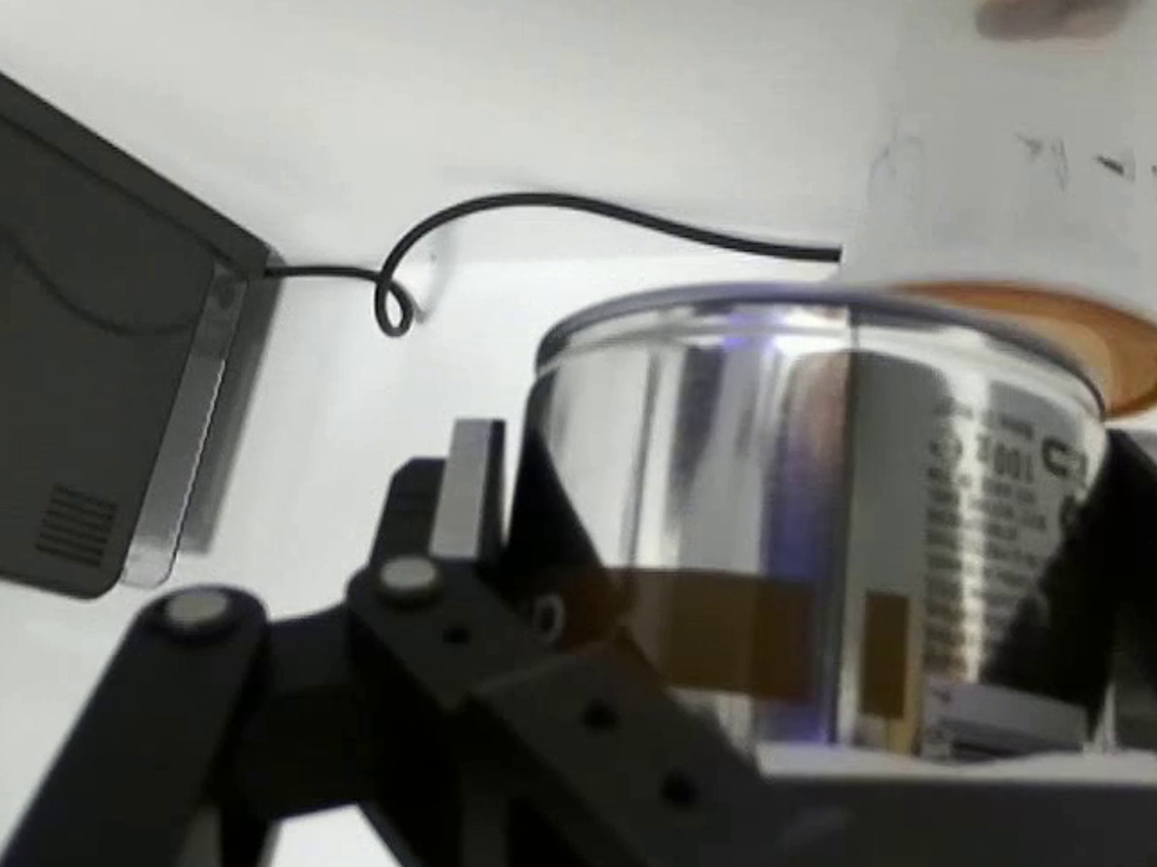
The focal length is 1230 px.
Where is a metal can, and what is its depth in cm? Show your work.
Position in the image: (812, 448)
Endpoints: (799, 744), (821, 286)
Apparent size = sqrt((821 - 799)^2 + (744 - 286)^2) = 459 px
Physical size ≈ 5.0 cm
Depth = focal length * physical size / apparent size = 1230 * 5.0 / 459 = 13.4 cm
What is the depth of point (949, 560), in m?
0.132
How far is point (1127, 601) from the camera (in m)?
0.151
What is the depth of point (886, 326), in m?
0.139
